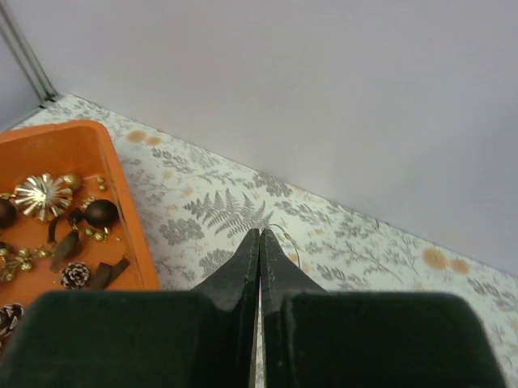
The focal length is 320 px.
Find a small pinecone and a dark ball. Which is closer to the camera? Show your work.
Small pinecone: pixel (74, 274), depth ≈ 42.6 cm
Dark ball: pixel (101, 214), depth ≈ 48.5 cm
Depths: 42.6 < 48.5
Closer: small pinecone
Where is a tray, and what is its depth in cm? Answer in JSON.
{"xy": [57, 149], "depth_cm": 52.7}
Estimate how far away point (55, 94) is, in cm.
76.8
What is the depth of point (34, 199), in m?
0.47
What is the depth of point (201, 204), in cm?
56.2
